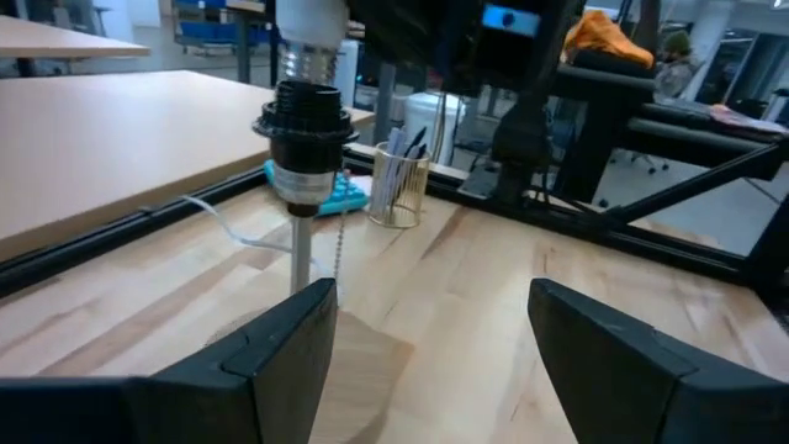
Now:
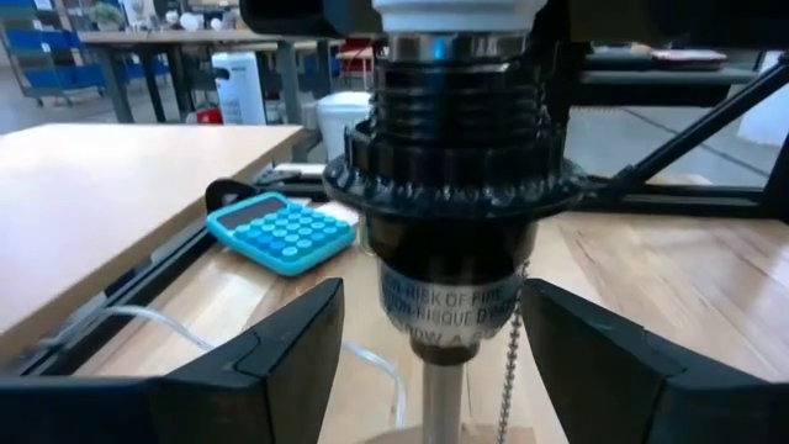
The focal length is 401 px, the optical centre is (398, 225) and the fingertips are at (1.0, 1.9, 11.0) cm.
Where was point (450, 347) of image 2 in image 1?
[304, 203]
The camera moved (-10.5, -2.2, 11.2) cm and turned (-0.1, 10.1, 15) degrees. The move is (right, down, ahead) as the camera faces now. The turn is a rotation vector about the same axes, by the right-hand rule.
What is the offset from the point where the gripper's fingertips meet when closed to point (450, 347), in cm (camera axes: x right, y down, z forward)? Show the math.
Same point in image 1: (304, 203)
Lens distortion: small
With the camera's turn undone = (304, 203) rotated by (0.1, -10.1, -15) degrees = (223, 237)
Parallax in x = 223 - 450 = -227 px
Pixels from centre = 223 - 398 = -175 px
Depth = (focal length · move right - pixels from centre · move ahead) / parallax = (401 · (-10.5) - (-175) · 11.2) / (-227) = (-4210.5 - (-1960)) / (-227) = -2250.5 / (-227) = 9.9 cm
Right of the camera = (x - centre x) · depth / focal length = (450 - 398) · 9.9 / 401 = 1.3 cm
Down from the camera = (y - centre y) · depth / focal length = (347 - 225) · 9.9 / 401 = 3.0 cm
Offset = (right, down, depth) - fingertips = (1.3, 3.0, 9.9) - (1.0, 1.9, 11.0) = (0.3, 1.1, -1.1) cm
Between the fingers? yes
